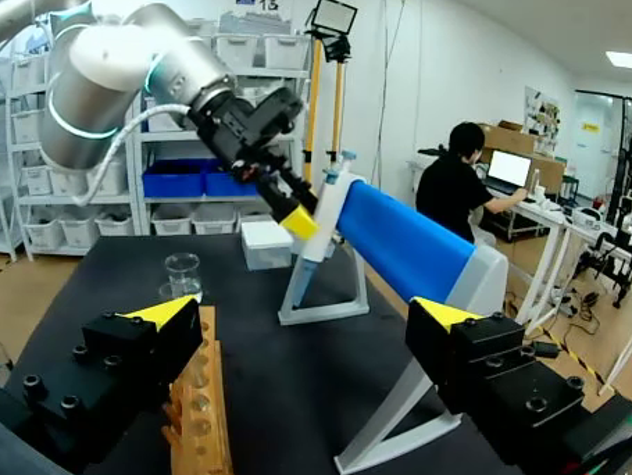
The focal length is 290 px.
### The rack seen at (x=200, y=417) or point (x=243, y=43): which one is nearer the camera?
the rack seen at (x=200, y=417)

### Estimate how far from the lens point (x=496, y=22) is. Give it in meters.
2.400 m

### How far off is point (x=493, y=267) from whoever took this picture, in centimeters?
16.2 cm

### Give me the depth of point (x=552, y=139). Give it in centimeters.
338.6 cm

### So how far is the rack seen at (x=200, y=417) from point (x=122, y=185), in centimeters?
198.9 cm

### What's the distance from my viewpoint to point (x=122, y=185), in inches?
67.0 in

